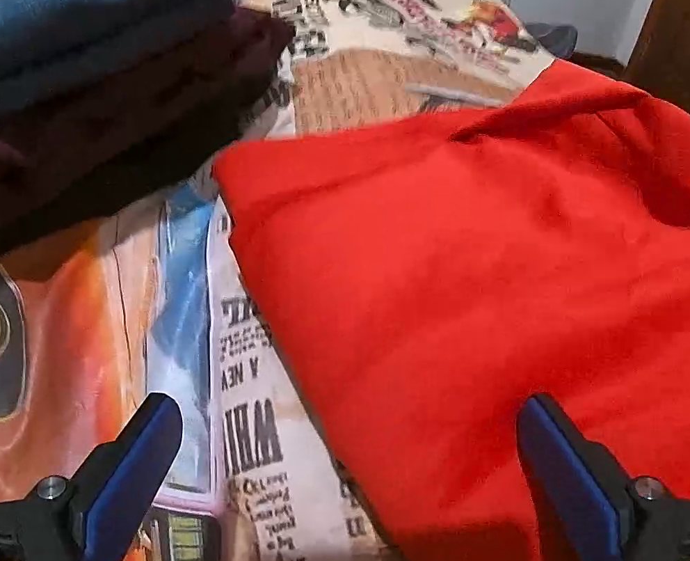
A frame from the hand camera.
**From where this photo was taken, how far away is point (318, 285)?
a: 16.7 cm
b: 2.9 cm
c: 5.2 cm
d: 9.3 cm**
a

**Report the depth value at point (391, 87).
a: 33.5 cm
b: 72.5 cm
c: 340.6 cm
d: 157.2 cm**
a

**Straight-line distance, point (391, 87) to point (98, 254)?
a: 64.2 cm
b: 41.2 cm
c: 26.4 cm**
c

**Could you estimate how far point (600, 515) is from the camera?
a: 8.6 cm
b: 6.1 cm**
b

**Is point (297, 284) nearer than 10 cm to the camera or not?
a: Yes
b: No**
b

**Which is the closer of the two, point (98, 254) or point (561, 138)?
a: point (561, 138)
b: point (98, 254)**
a

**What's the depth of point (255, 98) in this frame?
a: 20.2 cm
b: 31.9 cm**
b

